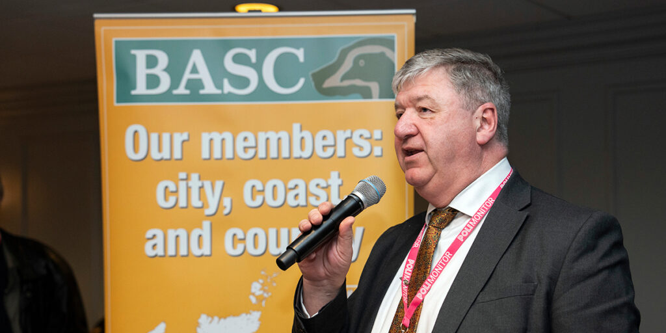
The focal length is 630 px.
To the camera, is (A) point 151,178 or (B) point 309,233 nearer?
(B) point 309,233

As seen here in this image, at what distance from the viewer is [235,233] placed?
2.21m

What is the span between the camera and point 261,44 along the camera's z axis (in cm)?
224

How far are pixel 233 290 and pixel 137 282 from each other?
33cm

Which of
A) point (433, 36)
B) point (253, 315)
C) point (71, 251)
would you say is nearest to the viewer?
point (253, 315)

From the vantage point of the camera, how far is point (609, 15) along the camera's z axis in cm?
387

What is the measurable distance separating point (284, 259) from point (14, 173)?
600 centimetres

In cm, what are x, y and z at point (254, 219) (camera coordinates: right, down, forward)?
(-28, 19, 221)

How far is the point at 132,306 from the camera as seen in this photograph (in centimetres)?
218

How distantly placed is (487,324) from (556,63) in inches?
130

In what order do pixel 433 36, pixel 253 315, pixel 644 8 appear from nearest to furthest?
1. pixel 253 315
2. pixel 644 8
3. pixel 433 36

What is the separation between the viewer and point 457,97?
1.50 m

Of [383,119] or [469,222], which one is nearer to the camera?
[469,222]

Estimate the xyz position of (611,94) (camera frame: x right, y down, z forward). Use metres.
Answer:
(1.78, -0.46, 4.04)

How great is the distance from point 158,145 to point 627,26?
119 inches

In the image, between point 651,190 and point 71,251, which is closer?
point 651,190

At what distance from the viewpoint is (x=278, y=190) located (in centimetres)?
221

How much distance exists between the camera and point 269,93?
223 cm

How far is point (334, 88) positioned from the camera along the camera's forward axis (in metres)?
2.23

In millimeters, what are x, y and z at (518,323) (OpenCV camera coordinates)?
(374, 316, 1267)

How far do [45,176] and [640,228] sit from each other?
5.33 m

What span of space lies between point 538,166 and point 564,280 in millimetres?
3251

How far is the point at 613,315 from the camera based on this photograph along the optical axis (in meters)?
1.21
